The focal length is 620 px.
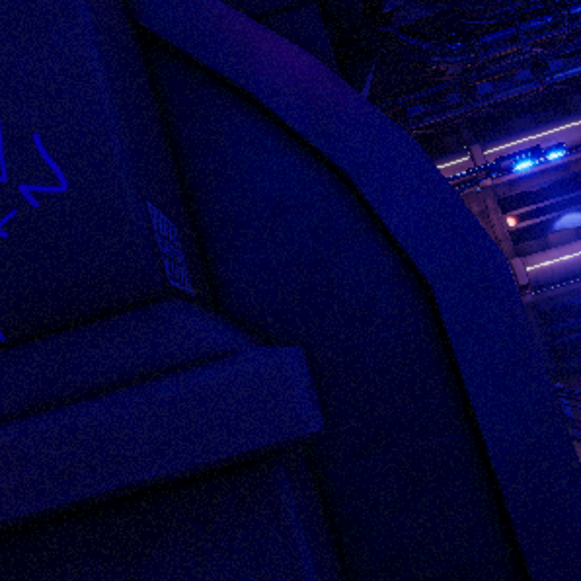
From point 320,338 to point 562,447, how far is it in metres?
2.43

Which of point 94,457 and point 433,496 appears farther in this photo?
point 433,496

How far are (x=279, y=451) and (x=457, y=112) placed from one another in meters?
21.0

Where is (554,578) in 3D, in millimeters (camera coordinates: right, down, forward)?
(2307, 2547, 5813)

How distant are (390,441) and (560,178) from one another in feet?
73.2

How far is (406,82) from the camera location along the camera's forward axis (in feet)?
83.0

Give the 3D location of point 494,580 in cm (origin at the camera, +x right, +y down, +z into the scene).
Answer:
(189, 273, 613)

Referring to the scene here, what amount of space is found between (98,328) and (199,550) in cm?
146

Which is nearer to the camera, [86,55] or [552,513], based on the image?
[86,55]

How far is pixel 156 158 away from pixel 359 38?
474 centimetres

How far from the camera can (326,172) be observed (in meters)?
6.50

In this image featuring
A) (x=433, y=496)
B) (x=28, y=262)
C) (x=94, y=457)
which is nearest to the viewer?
(x=94, y=457)

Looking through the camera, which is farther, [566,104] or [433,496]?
[566,104]

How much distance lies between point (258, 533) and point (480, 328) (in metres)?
3.39

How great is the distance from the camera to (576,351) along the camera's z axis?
2511 centimetres

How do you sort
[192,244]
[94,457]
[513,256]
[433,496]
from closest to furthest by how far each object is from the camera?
[94,457] < [192,244] < [433,496] < [513,256]

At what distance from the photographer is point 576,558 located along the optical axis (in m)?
5.82

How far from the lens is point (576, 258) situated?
24103 mm

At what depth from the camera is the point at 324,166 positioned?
6506 mm

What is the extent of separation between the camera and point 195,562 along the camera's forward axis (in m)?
3.38

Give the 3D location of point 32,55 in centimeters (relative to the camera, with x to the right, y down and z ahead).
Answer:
(-178, -161, 411)

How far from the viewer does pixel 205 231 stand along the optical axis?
6481mm

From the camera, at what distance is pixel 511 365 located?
19.6 feet
